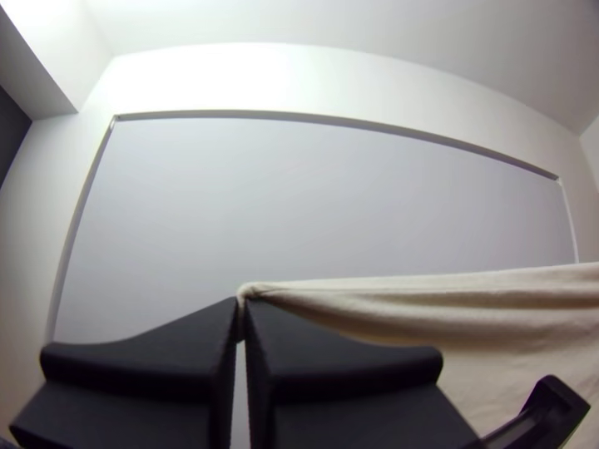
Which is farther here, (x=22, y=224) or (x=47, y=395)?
(x=22, y=224)

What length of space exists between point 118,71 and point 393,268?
130.0 cm

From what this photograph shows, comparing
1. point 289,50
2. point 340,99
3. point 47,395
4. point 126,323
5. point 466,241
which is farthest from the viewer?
point 289,50

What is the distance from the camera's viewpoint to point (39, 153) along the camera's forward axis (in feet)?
2.571

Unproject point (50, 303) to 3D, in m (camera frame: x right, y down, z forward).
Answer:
(-0.733, 0.242, 0.595)

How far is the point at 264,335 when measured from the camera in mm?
62

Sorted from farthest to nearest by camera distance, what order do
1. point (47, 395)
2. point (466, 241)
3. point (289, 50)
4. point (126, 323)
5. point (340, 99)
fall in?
point (289, 50) > point (340, 99) > point (466, 241) > point (126, 323) > point (47, 395)

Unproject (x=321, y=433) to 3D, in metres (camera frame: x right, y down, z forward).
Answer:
(0.005, 0.030, 0.034)

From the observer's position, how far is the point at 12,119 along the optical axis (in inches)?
27.63

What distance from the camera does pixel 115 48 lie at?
95.1cm

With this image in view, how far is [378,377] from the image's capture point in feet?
0.137

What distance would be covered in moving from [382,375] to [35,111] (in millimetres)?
1483

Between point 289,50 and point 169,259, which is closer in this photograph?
point 169,259

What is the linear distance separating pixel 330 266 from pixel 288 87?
0.609 metres

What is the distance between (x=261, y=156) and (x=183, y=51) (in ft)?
2.208

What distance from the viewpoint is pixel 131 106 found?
2.827 ft

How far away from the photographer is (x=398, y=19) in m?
0.858

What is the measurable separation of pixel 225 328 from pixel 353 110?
0.926m

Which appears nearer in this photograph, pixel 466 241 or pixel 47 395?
pixel 47 395

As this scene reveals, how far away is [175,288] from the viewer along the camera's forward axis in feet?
2.160

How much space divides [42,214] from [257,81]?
35.52 inches

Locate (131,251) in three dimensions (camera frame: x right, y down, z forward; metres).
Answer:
(-0.455, 0.074, 0.683)

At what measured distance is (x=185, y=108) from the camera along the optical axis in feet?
2.802
